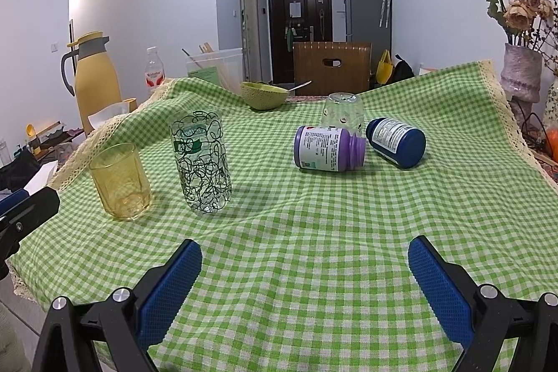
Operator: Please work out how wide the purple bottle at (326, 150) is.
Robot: 61mm
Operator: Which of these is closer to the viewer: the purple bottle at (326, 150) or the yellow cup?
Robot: The yellow cup
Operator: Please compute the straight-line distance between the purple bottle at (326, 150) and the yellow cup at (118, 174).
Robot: 275mm
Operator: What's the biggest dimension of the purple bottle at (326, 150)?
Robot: 97mm
